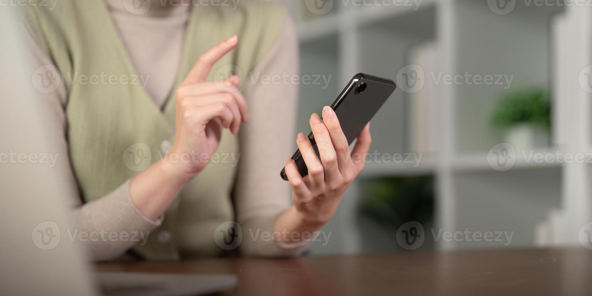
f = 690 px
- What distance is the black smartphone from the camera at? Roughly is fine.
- 29 inches
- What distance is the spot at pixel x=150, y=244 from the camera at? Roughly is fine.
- 36 inches
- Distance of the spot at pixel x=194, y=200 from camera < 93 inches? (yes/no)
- yes
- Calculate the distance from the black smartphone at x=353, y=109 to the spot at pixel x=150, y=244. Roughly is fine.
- 14 inches
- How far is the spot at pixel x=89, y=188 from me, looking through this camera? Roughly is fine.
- 36 inches
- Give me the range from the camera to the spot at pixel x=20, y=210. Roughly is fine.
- 17 inches
